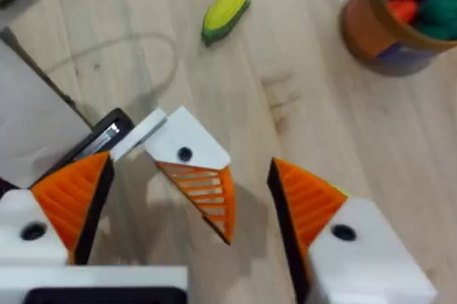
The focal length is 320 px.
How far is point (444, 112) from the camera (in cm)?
42.2
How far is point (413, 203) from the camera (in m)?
0.403
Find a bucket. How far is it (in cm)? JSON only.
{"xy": [390, 25], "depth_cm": 34.3}
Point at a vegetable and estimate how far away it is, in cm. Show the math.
Position in the image: (227, 11)
Opposite edges: (211, 5), (235, 23)
Span in pixels = √((235 − 211)² + (23 − 5)²) = 30 px
Physical span ≈ 3.8 cm
Depth = focal length × physical span / span in pixels = 320 × 3.8 / 30 = 40.5 cm
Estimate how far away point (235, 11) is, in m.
0.405
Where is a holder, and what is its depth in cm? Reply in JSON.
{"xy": [187, 143], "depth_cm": 22.3}
